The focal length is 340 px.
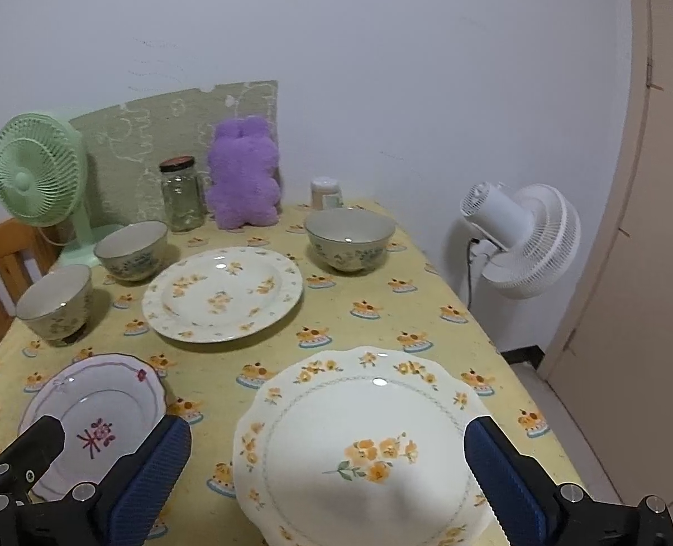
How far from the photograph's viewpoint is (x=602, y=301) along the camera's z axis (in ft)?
3.071

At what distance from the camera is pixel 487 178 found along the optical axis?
825 millimetres

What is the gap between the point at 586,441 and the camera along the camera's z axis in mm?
953

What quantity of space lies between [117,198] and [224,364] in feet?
1.787

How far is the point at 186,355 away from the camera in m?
0.351

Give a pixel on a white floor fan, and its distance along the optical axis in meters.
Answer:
(524, 242), 0.676 meters

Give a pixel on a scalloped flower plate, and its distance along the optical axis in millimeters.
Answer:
[357,453], 255 millimeters

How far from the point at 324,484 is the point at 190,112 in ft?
2.240

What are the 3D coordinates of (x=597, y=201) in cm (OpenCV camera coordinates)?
(91.5, -29.0, 94.1)

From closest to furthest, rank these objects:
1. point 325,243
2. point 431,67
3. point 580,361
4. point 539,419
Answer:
point 539,419 < point 325,243 < point 431,67 < point 580,361

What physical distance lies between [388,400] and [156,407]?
0.694ft

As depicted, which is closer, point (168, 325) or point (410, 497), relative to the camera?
point (410, 497)

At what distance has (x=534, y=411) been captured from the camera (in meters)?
0.294

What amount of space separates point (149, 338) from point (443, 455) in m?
0.352

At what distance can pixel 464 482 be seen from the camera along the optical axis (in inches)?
8.64

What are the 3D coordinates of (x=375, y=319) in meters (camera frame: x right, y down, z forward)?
(0.047, 0.056, 0.415)

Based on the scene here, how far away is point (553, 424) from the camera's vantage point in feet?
3.426

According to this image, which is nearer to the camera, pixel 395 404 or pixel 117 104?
pixel 395 404

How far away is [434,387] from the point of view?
11.61 inches
